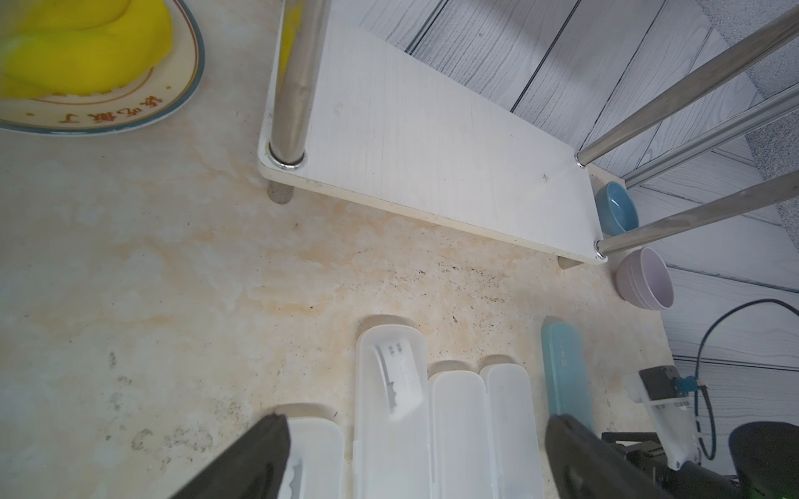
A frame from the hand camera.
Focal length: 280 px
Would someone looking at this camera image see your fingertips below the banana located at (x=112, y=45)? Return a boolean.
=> True.
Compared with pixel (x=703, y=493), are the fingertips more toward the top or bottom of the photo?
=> Top.
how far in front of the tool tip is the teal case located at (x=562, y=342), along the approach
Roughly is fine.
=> Approx. 276 millimetres.
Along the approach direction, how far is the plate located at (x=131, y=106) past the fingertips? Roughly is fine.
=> Approx. 199 millimetres.
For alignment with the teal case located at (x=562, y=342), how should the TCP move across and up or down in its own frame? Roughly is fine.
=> 238 millimetres right, then 209 millimetres down.
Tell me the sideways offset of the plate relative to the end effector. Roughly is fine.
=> 229 millimetres left.
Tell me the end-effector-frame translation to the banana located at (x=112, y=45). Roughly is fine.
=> 209 millimetres left, then 128 millimetres up, then 180 millimetres forward.
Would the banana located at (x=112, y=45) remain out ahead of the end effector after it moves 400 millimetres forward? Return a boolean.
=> False
